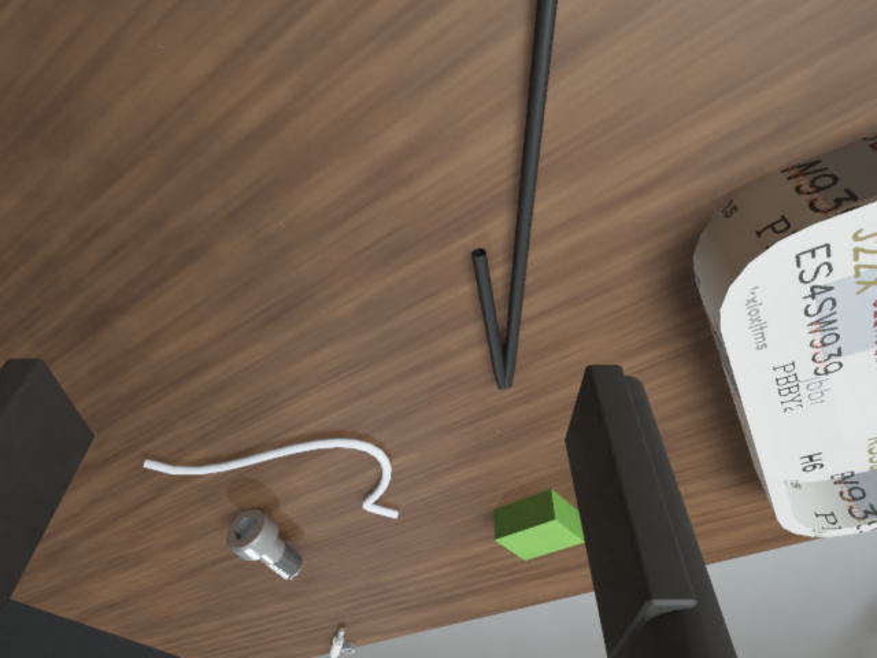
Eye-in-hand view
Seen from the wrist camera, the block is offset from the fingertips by 85mm to the right.
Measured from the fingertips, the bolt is 297mm away.
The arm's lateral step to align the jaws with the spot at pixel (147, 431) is 146mm to the left.
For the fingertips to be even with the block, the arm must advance 97mm.
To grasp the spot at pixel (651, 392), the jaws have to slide right.
